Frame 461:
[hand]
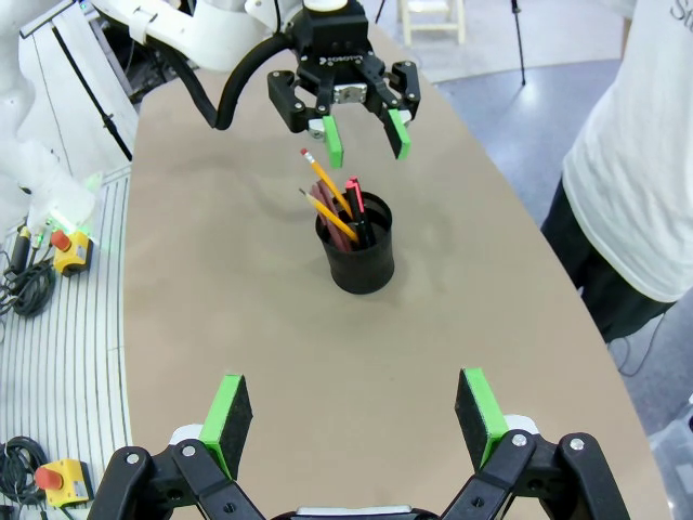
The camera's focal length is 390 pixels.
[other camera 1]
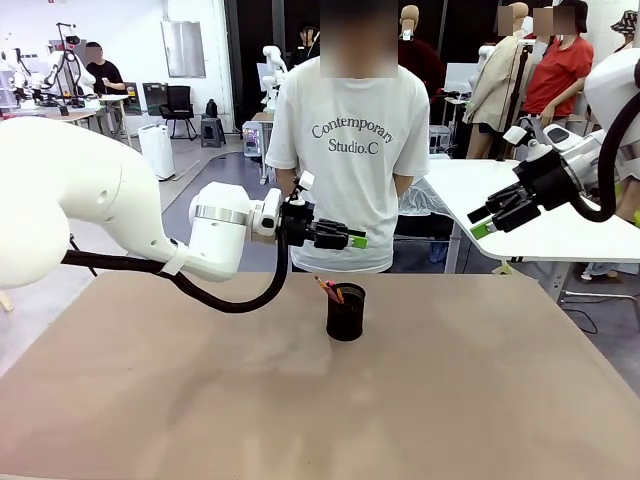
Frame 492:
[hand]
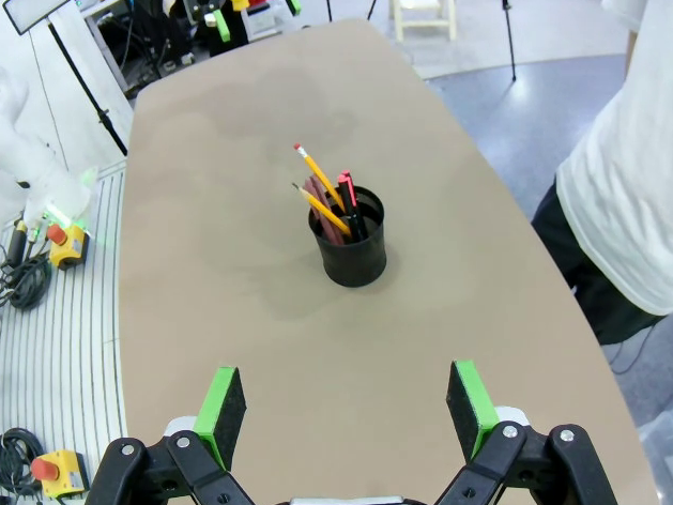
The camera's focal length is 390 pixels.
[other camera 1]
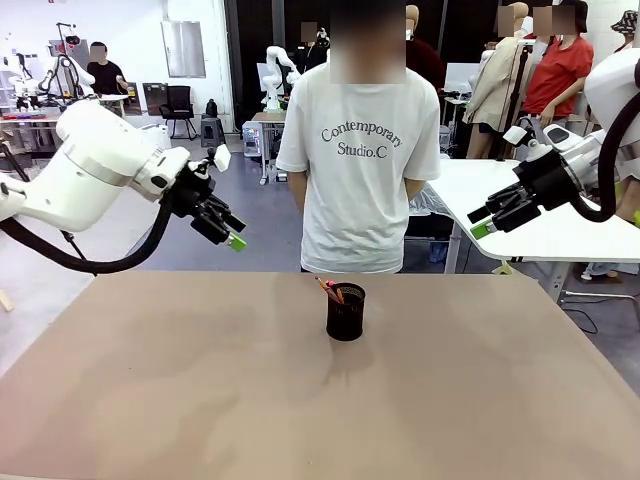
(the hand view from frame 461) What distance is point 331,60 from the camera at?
33.8 centimetres

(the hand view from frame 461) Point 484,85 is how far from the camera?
214.3 centimetres

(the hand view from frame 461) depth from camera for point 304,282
50.4 centimetres

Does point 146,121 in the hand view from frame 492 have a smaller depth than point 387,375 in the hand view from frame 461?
no

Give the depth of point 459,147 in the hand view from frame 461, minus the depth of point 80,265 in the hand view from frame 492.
-15.9 centimetres

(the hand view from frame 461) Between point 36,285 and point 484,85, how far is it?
242.7 centimetres

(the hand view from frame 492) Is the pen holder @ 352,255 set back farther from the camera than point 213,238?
no

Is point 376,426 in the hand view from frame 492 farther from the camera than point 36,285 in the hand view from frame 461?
no

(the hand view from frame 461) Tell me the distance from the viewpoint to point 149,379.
46.0 centimetres

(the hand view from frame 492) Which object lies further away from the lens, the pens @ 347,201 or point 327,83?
point 327,83

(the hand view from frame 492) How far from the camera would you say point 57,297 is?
71.4 centimetres

